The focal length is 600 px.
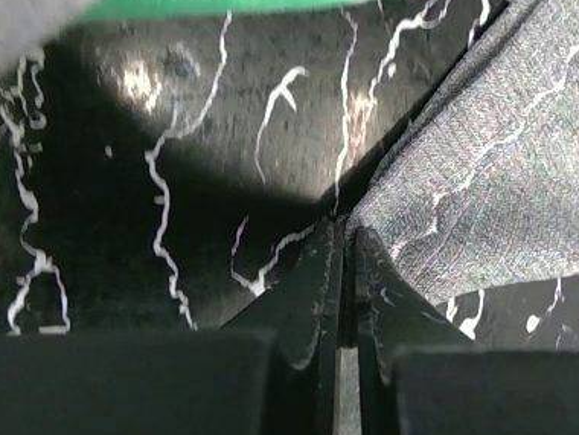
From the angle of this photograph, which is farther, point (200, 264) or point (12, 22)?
point (200, 264)

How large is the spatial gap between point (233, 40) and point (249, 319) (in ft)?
0.215

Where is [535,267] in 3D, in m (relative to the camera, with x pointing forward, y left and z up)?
(0.192, -0.082, -0.017)

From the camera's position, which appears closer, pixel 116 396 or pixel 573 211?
pixel 116 396

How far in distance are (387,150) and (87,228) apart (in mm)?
75

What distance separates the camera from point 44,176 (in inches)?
4.80

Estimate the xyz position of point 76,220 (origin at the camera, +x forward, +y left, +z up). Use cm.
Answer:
(12.7, 4.3, 0.0)

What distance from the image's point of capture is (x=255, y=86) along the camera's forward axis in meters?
0.134

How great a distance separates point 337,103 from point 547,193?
8.6 cm

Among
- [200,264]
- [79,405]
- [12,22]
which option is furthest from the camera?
[200,264]

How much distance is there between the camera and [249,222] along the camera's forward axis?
144mm

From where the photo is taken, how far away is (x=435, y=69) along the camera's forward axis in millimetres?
153

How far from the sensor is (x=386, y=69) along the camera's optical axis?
147 millimetres

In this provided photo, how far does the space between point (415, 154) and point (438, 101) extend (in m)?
0.016

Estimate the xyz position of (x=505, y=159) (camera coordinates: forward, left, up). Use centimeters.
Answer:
(17.3, -6.5, 1.7)

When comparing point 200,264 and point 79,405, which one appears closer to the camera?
point 79,405

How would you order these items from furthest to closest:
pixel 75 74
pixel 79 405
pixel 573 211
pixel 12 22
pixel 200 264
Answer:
pixel 573 211 > pixel 200 264 > pixel 75 74 > pixel 12 22 > pixel 79 405

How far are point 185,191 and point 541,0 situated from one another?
0.378 feet

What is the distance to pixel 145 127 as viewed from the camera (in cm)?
12.7

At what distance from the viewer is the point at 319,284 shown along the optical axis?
0.347ft

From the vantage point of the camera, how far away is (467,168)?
167 mm

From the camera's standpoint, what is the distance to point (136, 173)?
0.129m
